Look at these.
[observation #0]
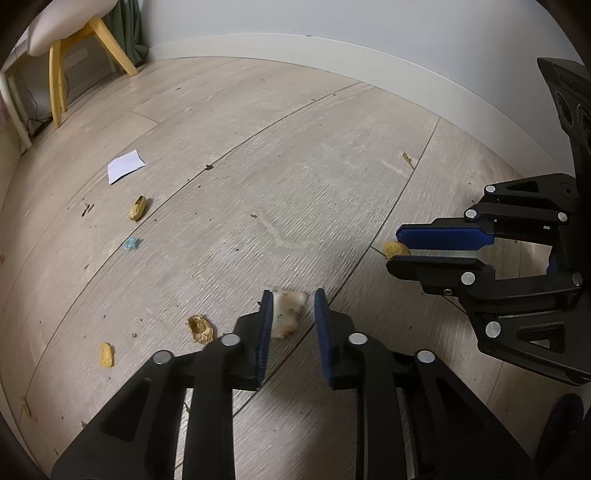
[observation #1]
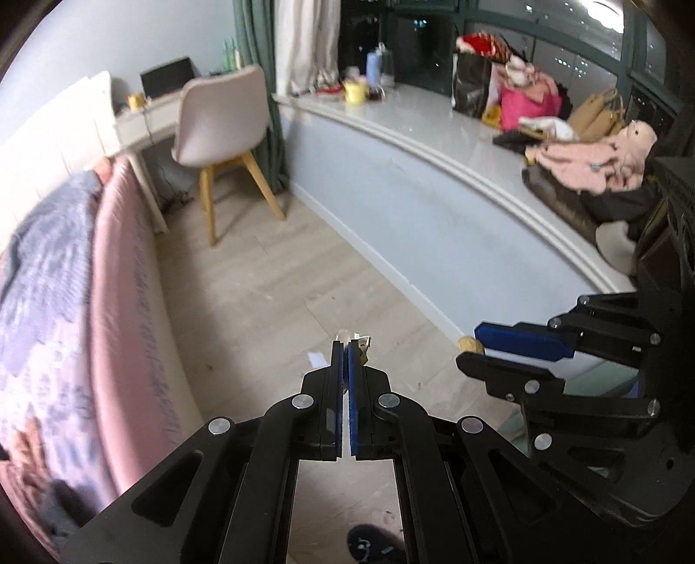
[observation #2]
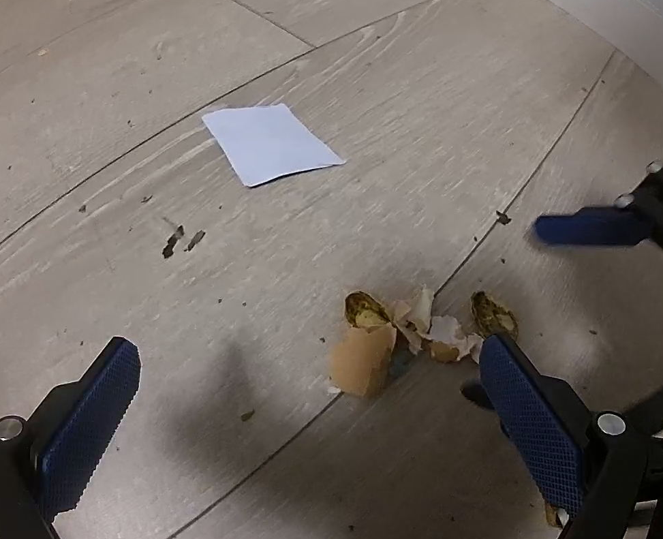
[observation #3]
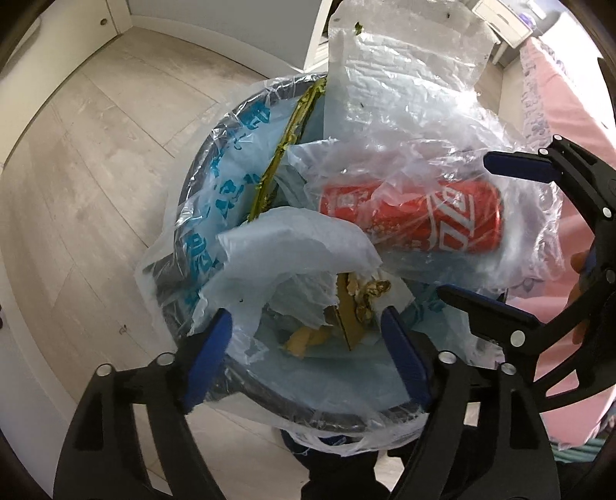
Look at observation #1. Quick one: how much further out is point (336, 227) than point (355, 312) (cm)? 24 cm
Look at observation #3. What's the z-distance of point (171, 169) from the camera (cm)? 40 cm
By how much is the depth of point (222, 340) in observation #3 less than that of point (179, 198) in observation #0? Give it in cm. 10 cm
